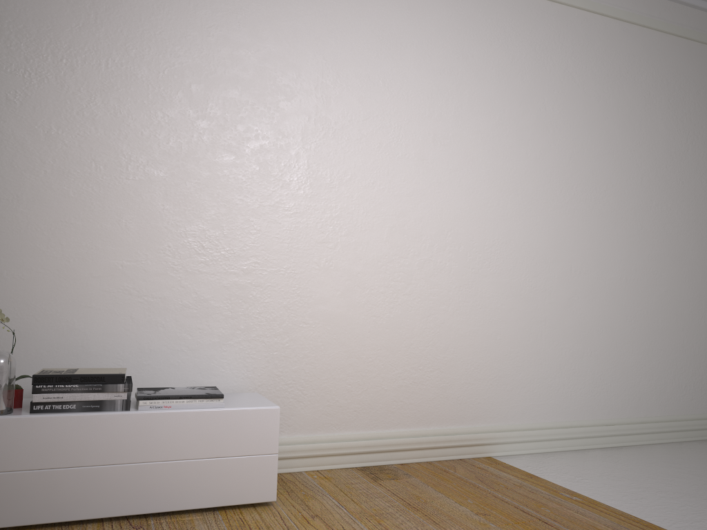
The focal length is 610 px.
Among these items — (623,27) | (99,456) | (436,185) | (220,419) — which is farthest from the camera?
(623,27)

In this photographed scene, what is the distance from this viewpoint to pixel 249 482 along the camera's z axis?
101 inches

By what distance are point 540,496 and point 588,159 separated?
7.37ft

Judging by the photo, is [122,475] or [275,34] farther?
[275,34]

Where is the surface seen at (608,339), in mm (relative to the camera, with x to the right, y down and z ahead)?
(1529, 487, 4053)

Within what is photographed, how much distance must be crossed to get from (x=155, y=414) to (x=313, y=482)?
93 cm

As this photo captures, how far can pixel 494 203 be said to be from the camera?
12.3 feet

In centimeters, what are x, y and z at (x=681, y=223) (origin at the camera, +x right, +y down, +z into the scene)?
(217, -30, 438)

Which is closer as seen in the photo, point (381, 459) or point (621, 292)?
point (381, 459)

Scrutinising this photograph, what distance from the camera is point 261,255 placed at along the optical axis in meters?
3.17

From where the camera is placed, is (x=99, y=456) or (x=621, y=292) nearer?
(x=99, y=456)

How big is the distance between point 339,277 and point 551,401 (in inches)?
63.2

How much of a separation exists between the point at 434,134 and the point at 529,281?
3.56ft

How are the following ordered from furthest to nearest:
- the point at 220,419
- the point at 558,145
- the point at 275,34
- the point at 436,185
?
the point at 558,145
the point at 436,185
the point at 275,34
the point at 220,419

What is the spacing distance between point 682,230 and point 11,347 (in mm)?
4198

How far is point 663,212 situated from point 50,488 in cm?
401

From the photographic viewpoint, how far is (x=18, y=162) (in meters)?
2.75

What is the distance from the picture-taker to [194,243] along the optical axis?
9.97 ft

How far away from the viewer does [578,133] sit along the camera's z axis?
4050 millimetres

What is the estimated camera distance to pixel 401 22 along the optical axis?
3568 millimetres

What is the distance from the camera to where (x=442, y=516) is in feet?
8.37

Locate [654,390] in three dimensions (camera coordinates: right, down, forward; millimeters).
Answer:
(1892, 854, 4190)

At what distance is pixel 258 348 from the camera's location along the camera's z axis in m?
3.14
